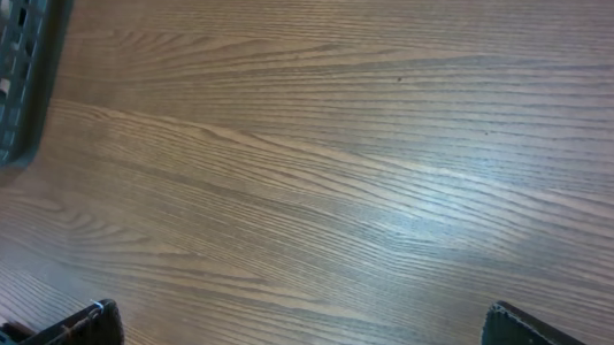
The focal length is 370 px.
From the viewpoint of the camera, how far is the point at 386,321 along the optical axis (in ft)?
1.216

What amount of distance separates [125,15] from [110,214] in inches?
12.10

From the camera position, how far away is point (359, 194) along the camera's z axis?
1.315 feet

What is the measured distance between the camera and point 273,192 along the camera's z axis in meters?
0.438

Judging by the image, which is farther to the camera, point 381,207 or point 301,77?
point 301,77

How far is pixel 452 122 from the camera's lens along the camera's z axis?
0.378 metres

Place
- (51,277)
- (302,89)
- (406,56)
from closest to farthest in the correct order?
(406,56) → (302,89) → (51,277)

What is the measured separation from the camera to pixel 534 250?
1.100 ft

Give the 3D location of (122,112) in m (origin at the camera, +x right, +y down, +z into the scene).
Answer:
(-0.273, -0.089, 0.548)

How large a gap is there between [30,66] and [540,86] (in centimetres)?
68.6

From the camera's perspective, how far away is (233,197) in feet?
1.499

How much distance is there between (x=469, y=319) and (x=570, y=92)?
228mm

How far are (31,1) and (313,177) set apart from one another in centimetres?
50.8

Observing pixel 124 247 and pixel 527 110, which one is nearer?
pixel 527 110

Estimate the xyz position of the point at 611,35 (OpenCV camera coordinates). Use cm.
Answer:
(27.3, -12.3, 34.0)

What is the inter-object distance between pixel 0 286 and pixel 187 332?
1.259 feet

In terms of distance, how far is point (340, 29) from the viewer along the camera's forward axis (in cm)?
43.8

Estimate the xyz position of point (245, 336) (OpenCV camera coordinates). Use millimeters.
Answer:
(-71, 190, 424)

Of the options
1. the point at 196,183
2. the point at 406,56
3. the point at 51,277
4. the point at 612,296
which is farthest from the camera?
the point at 51,277

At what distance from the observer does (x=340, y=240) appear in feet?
1.313

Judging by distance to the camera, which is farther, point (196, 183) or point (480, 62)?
point (196, 183)

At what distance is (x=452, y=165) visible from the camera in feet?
1.219

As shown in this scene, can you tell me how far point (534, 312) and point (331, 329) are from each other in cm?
19.0
